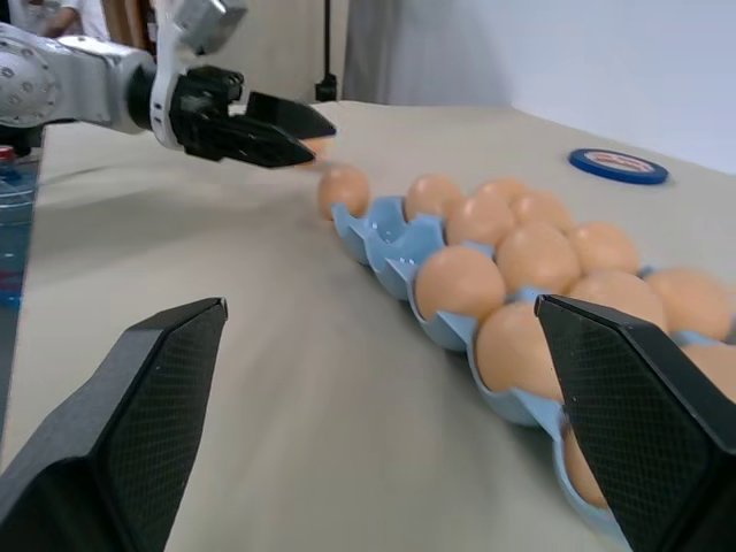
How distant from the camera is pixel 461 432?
18.6cm

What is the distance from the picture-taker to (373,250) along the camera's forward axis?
0.267m

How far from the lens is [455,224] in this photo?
0.278 m

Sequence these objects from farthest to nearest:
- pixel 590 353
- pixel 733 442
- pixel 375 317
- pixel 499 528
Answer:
pixel 375 317, pixel 499 528, pixel 590 353, pixel 733 442

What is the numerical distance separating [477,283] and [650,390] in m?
0.151

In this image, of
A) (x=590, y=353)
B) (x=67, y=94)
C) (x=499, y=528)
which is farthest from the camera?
(x=67, y=94)

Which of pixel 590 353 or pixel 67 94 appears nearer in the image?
pixel 590 353

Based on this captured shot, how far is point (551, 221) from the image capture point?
0.291 metres

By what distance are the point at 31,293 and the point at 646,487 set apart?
295 mm

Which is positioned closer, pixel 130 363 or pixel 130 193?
pixel 130 363

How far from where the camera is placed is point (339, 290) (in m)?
0.276

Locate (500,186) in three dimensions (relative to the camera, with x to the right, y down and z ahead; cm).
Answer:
(10.1, -6.2, 32.6)

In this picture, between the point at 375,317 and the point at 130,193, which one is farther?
the point at 130,193

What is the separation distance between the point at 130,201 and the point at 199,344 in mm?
333

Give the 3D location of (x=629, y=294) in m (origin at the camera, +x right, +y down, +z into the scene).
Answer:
(0.124, 0.010, 0.207)

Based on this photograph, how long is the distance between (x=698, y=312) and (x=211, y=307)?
0.749ft

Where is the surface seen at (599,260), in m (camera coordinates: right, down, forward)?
(0.134, -0.007, 0.253)

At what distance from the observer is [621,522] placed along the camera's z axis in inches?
2.81

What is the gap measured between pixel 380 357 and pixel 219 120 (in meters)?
0.210

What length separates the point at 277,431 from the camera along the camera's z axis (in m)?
0.180

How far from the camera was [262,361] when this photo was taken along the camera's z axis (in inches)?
8.46

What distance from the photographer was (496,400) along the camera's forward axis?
184 millimetres

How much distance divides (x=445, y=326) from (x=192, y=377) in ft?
0.486
